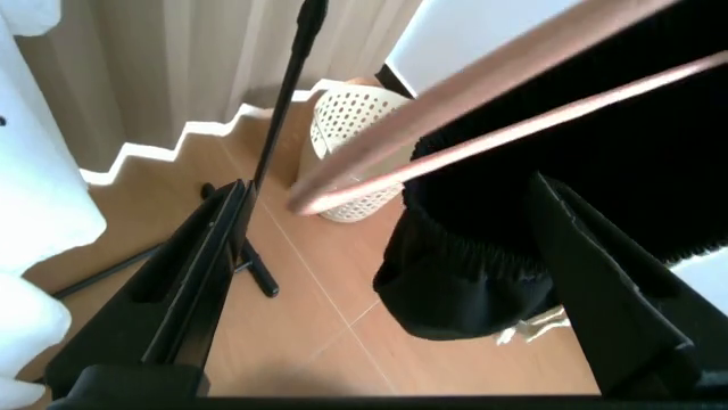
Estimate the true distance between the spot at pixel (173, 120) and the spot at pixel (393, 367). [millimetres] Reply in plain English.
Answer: A string stretched from the spot at pixel (173, 120) to the spot at pixel (393, 367) would measure 1003 mm.
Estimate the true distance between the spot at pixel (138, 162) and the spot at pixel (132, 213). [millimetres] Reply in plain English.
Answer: A string stretched from the spot at pixel (138, 162) to the spot at pixel (132, 213) would measure 182 mm.
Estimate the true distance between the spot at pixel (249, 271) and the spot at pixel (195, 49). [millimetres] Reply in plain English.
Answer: A string stretched from the spot at pixel (249, 271) to the spot at pixel (195, 49) would measure 624 mm.
